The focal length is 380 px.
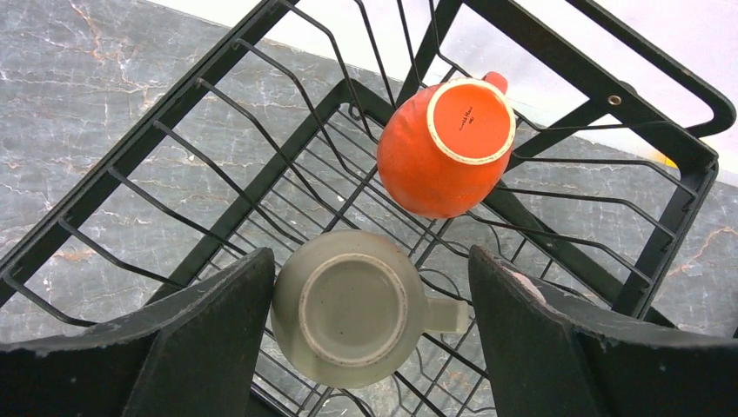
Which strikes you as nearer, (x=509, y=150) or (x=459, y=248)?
(x=509, y=150)

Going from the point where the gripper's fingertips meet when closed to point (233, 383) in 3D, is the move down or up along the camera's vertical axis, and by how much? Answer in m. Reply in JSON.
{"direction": "down", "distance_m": 0.030}

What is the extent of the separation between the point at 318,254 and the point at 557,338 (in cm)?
9.1

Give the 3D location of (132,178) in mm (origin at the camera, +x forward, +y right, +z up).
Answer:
(373, -242, 31)

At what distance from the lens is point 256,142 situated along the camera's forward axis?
0.395 m

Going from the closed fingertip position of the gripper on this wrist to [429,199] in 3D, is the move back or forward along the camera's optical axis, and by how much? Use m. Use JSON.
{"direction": "forward", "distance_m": 0.026}

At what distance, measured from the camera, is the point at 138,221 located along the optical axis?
0.367 m

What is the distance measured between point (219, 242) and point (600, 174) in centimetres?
42.6

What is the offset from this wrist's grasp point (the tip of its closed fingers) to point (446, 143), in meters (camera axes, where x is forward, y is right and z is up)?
(0.001, 0.030, 0.045)

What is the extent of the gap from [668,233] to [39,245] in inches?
9.49

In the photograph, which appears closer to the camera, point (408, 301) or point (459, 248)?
point (408, 301)

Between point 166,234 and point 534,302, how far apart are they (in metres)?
0.370

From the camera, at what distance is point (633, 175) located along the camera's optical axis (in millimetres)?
447

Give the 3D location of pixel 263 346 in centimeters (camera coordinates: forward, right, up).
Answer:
(36.6, -10.9, -13.3)

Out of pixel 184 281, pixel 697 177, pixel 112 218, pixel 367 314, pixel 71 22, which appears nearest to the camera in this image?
pixel 367 314

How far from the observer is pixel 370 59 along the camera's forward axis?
0.428m

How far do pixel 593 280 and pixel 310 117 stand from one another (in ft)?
1.068

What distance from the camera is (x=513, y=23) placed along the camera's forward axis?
0.583ft

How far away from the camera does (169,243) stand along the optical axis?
0.367 m

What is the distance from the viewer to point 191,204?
376mm

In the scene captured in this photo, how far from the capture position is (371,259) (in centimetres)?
14.2

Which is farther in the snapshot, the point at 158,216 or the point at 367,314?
the point at 158,216

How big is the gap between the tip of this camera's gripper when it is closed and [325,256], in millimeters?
18

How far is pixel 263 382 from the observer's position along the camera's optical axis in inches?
13.99

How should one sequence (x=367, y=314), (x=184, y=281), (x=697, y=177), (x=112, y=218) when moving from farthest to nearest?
(x=112, y=218) > (x=184, y=281) > (x=697, y=177) > (x=367, y=314)

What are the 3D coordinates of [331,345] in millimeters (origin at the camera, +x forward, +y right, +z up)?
(134, -16, -48)

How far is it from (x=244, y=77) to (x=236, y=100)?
0.027 metres
